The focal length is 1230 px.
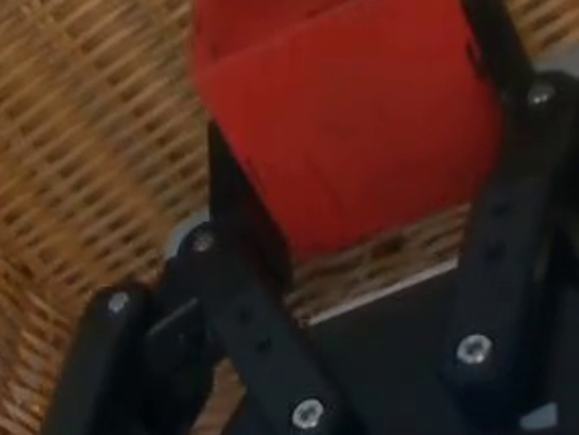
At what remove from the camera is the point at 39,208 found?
0.35 metres

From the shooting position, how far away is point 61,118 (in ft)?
1.10

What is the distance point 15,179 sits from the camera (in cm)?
34.8

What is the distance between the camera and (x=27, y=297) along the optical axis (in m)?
0.37

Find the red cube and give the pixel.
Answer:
(338, 94)

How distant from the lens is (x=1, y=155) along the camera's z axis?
0.34m

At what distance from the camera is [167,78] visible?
33.0cm

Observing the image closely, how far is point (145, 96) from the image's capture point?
33.2 centimetres

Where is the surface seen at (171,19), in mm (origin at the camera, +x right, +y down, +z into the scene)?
(-30, -51, 320)

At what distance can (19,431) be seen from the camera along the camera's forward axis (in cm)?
35.5
